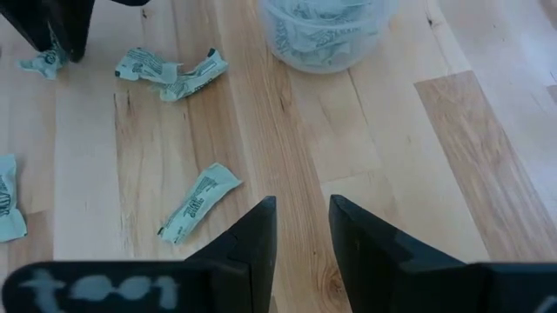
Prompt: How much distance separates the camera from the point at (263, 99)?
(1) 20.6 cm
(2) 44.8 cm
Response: (1) 20.6 cm

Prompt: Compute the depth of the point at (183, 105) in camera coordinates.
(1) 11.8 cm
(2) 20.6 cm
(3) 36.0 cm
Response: (2) 20.6 cm

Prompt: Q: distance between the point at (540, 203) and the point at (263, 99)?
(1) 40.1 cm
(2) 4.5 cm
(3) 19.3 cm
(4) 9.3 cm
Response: (3) 19.3 cm

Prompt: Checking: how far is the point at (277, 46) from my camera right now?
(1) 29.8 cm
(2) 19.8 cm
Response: (2) 19.8 cm

